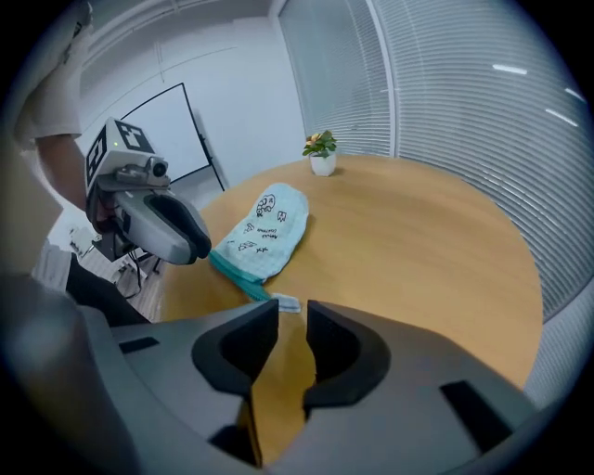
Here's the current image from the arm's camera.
Could you estimate how far the spot at pixel 419,310 is from the camera, in cm?

~11 cm.

checking depth order, the spot at pixel 364,199 or the spot at pixel 366,224 nearer the camera?

The spot at pixel 366,224.

depth of the spot at pixel 338,198
(in cm)

~32 cm.

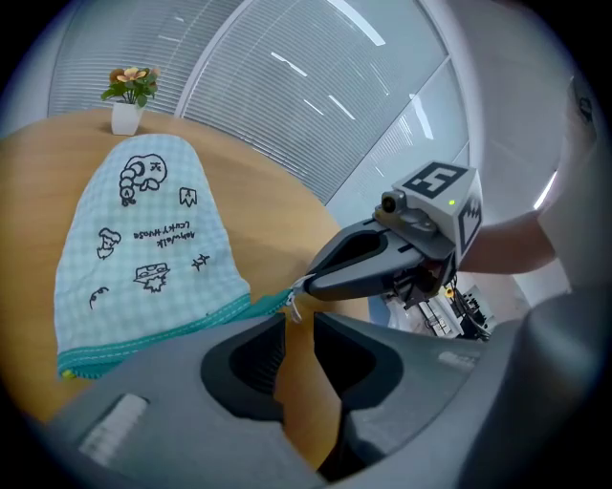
Could you estimate how far the spot at pixel 259,156 is from the camera, in cm?

~56 cm.

checking depth order, the spot at pixel 428,154 or the spot at pixel 292,359 nearer the camera?

The spot at pixel 292,359.

depth of the spot at pixel 329,227
(in cm)

~41 cm.

